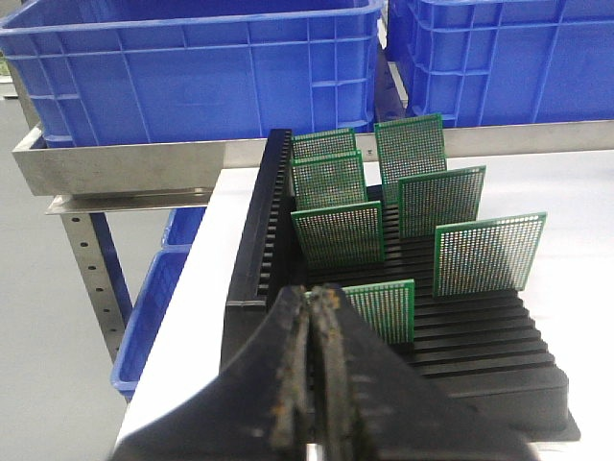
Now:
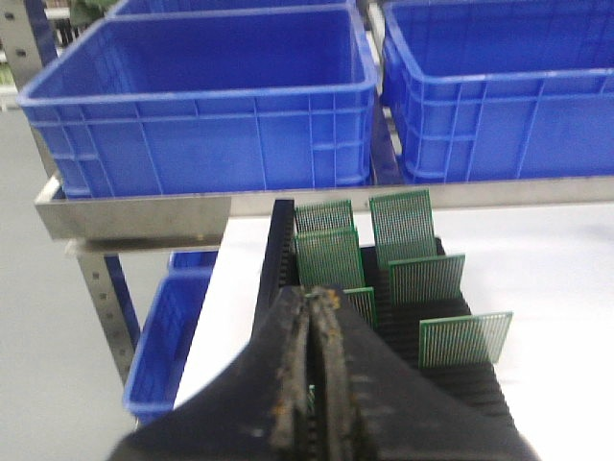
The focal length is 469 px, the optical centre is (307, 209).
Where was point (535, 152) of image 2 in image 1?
[554, 90]
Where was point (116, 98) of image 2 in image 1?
[97, 27]
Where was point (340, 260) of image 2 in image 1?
[342, 186]
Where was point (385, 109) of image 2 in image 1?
[390, 63]
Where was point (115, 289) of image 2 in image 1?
[105, 262]
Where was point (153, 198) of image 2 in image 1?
[140, 145]
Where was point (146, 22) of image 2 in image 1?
out of view
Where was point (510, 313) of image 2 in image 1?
[544, 214]
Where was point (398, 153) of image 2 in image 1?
[404, 100]
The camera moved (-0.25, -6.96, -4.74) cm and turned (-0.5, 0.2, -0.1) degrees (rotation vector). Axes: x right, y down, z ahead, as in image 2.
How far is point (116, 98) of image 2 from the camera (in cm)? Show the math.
Same point in image 1: (97, 27)
Lens distortion: small
Corrected for the turn = (97, 27) rotated by (0.5, -0.2, 0.1) degrees = (95, 22)
Parallax in y = 22 − 98 = -76 px
Pixels from centre = 22 − 209 = -187 px
Depth = (focal length × move down − pixels from centre × move ahead) ÷ parallax = (469 × (-6.96) − (-187) × (-4.74)) ÷ (-76) = (-3264.24 − 886.38) ÷ (-76) = -4150.62 ÷ (-76) = 54.6 cm
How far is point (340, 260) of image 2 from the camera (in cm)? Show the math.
Same point in image 1: (342, 186)
Lens distortion: small
Corrected for the turn = (342, 186) rotated by (0.5, -0.2, 0.1) degrees = (340, 182)
Parallax in y = 182 − 260 = -78 px
Pixels from centre = 182 − 209 = -27 px
Depth = (focal length × move down − pixels from centre × move ahead) ÷ parallax = (469 × (-6.96) − (-27) × (-4.74)) ÷ (-78) = (-3264.24 − 127.98) ÷ (-78) = -3392.22 ÷ (-78) = 43.5 cm
